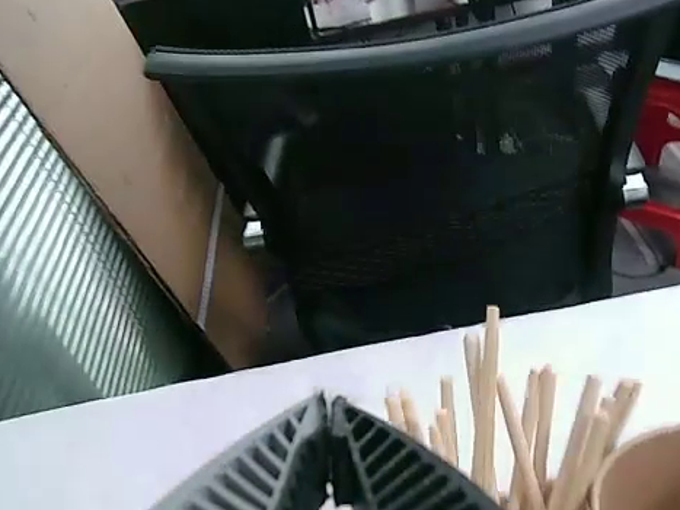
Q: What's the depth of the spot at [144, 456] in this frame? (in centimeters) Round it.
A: It's roughly 52cm from the lens.
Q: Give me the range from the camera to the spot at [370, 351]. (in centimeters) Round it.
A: Around 54cm.
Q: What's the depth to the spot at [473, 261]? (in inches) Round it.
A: The camera is 33in from the spot at [473, 261].
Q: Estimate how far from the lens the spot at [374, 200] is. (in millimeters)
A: The spot at [374, 200] sits about 770mm away.
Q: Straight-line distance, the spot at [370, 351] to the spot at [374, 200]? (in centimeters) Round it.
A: roughly 27cm
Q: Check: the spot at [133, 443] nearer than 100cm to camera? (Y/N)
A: Y
